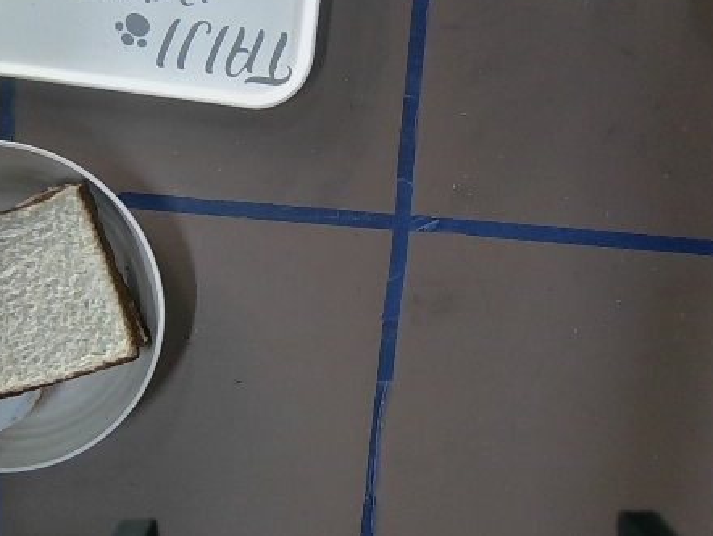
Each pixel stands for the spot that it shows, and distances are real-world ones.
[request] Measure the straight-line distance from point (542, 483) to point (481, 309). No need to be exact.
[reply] 5 in
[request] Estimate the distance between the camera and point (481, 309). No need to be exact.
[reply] 19 in
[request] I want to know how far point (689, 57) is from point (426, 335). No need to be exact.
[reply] 9 in
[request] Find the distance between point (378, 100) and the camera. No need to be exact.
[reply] 18 in
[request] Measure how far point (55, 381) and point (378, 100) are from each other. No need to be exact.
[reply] 10 in
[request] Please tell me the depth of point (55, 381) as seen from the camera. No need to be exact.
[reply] 17 in
